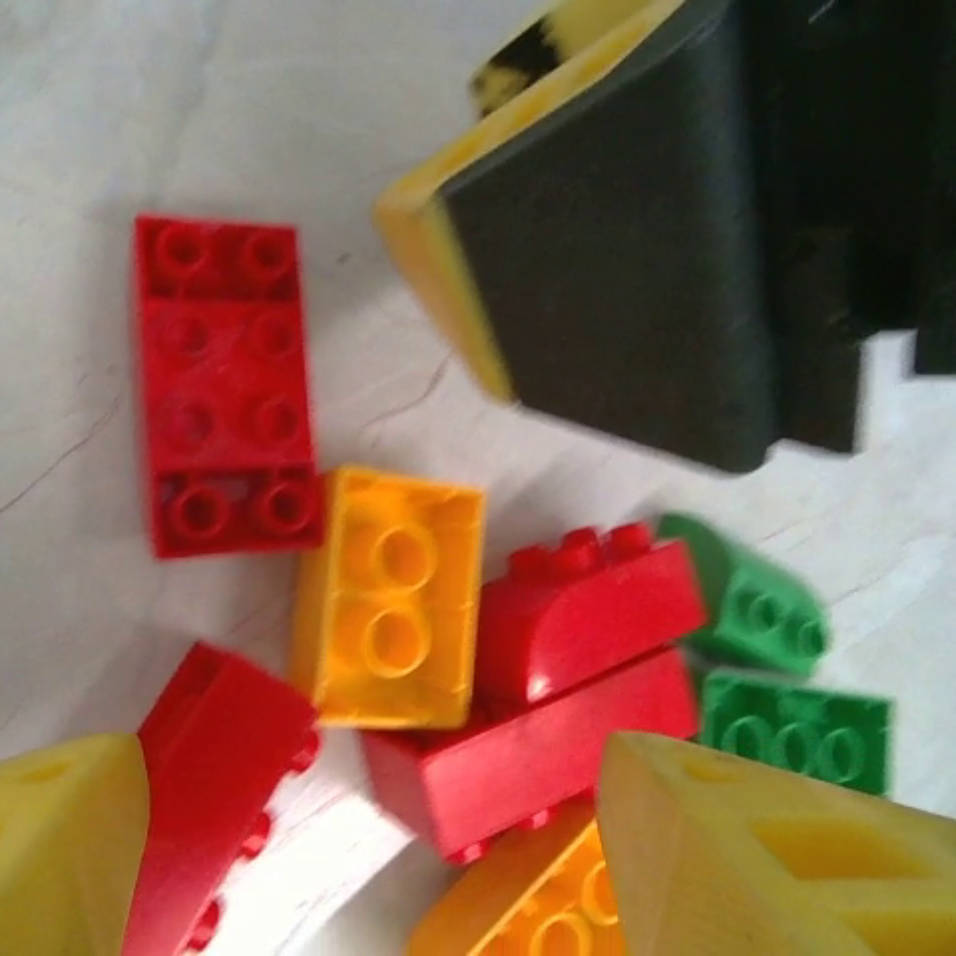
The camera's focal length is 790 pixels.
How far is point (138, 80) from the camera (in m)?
0.17
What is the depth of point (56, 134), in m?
0.16
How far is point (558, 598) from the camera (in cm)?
15.6
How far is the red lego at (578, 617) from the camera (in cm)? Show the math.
Real size ≈ 2.7 cm
Edge pixels: (552, 550), (601, 672)
Size in the image = √((601 - 552)² + (672 - 550)²) = 131 px
Depth = focal length × real size / size in the image = 790 × 2.7 / 131 = 16.3 cm
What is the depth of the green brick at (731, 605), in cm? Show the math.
Real size ≈ 2.8 cm
Edge pixels: (703, 655), (759, 556)
Size in the image = √((759 - 703)² + (655 - 556)²) = 114 px
Depth = focal length × real size / size in the image = 790 × 2.8 / 114 = 19.4 cm
